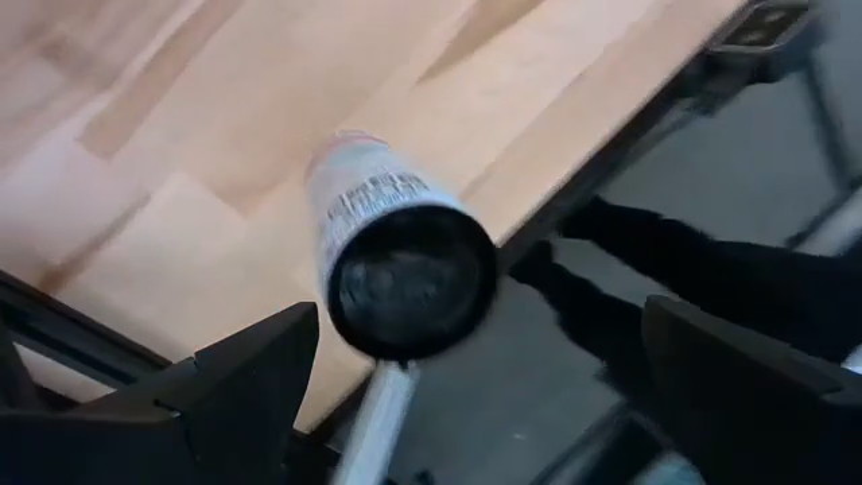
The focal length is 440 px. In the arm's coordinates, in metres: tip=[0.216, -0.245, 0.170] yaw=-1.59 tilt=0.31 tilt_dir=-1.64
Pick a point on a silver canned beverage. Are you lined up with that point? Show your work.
Silver canned beverage: pixel (406, 248)
Going straight down, the gripper lands at: (437, 275)
Error right in the picture ≈ -0.009 m
Error up in the picture ≈ 0.010 m
Picture right, in the arm's axes = (cos(yaw), sin(yaw)) = (cos(-1.59), sin(-1.59)) = (-0.019, -1.000)
Picture up, in the arm's axes = (-sin(yaw), cos(yaw)) = (1.000, -0.019)
Move = error right × picture right + error up × picture up = -0.009 × (-0.019, -1.000) + 0.010 × (1.000, -0.019) = (0.010, 0.009) m
Target = tip + move = (0.216, -0.245) + (0.010, 0.009) = (0.226, -0.236) m
Distance to move = √(0.010² + 0.009²) = 0.013 m
Lined up (within 0.02 m)? 0.013 < 0.02, so yes
